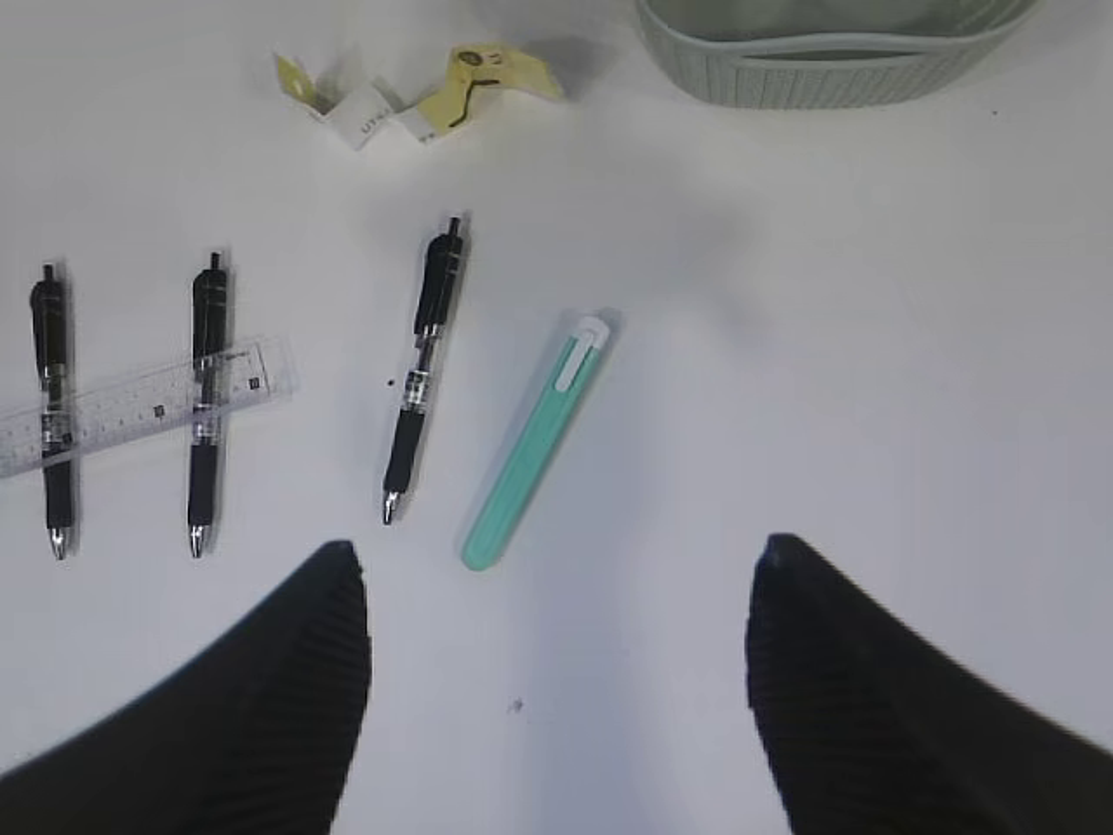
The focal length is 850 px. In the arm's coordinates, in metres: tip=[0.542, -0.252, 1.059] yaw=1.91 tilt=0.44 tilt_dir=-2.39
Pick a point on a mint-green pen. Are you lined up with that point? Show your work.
Mint-green pen: at (541, 440)
Where the gripper would land: (649, 428)
Gap right in the image ≈ -0.048 m
Gap up in the image ≈ -0.005 m
Image right, in the arm's axes = (cos(yaw), sin(yaw)) = (cos(1.91), sin(1.91)) = (-0.333, 0.943)
Image up, in the arm's axes = (-sin(yaw), cos(yaw)) = (-0.943, -0.333)
Move = gap right · image right + gap up · image up = -0.048 · (-0.333, 0.943) + (-0.005) · (-0.943, -0.333) = (0.021, -0.044) m
New position = tip + move = (0.542, -0.252) + (0.021, -0.044) = (0.563, -0.296) m
Distance to move = √(0.021² + (-0.044)²) = 0.049 m
Lined up (within 0.02 m)? 0.049 ≥ 0.02, so no
